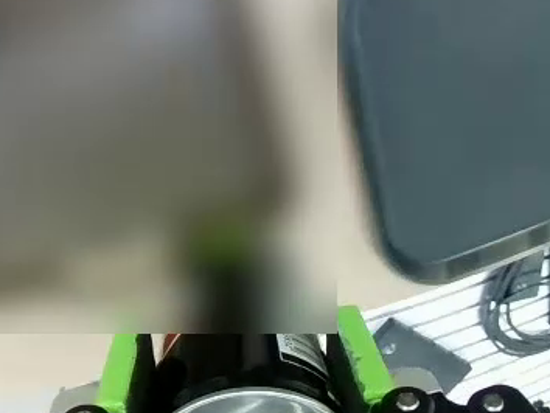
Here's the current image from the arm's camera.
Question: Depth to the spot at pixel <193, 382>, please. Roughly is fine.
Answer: Close to 0.12 m.

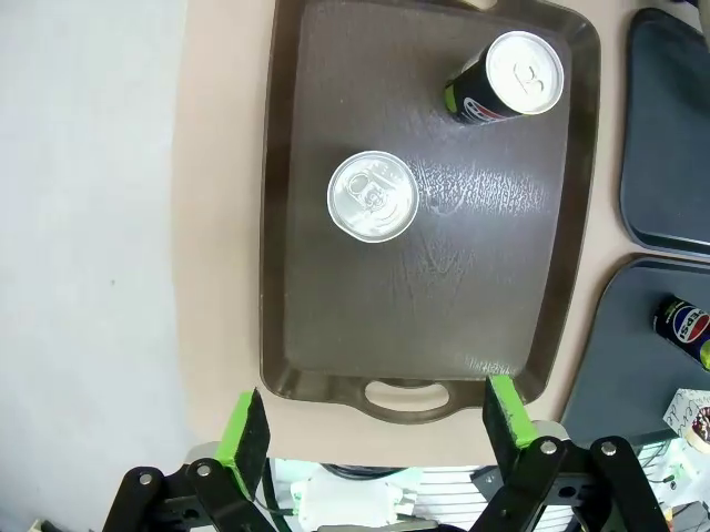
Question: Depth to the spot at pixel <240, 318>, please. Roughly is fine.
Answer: Close to 0.38 m.

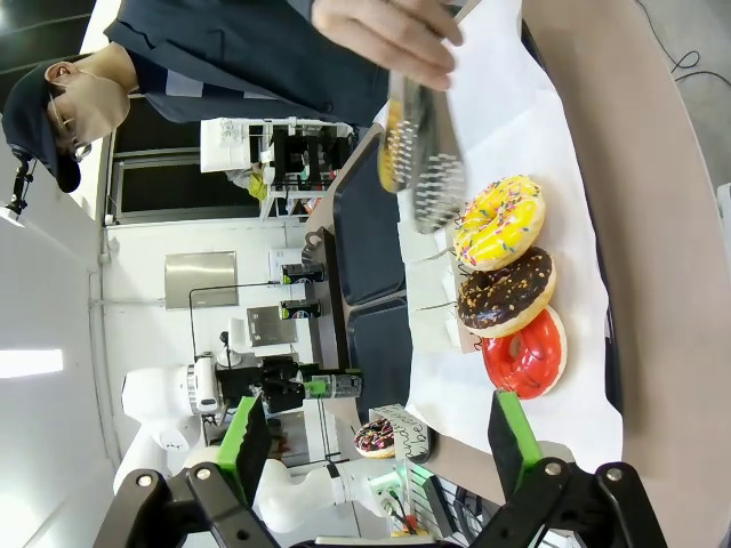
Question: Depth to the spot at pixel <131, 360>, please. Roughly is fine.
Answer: Close to 3.57 m.

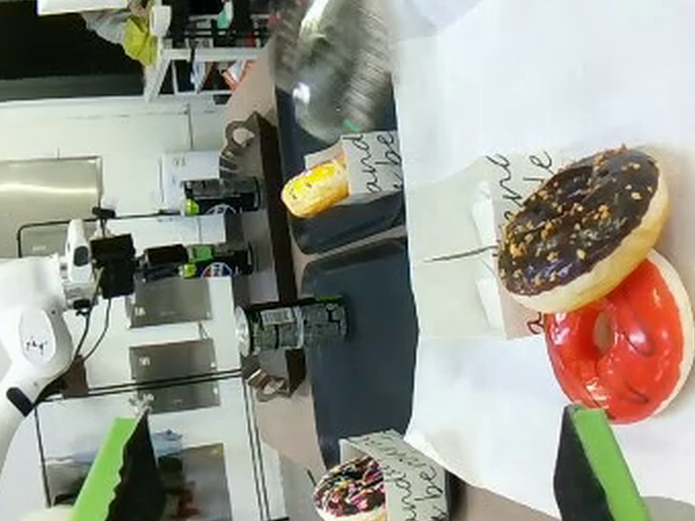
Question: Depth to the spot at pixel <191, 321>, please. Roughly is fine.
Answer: Close to 4.00 m.

